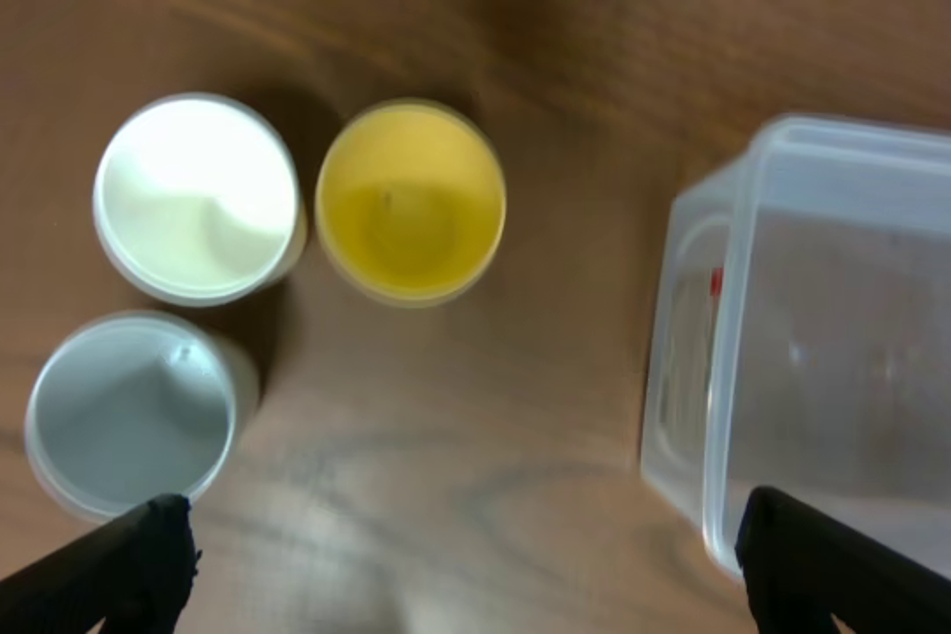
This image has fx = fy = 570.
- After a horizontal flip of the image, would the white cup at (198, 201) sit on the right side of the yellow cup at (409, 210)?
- Yes.
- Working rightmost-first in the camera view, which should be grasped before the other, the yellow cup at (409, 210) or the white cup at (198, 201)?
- The yellow cup.
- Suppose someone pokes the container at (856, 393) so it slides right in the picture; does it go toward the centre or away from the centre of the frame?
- Away from the centre.
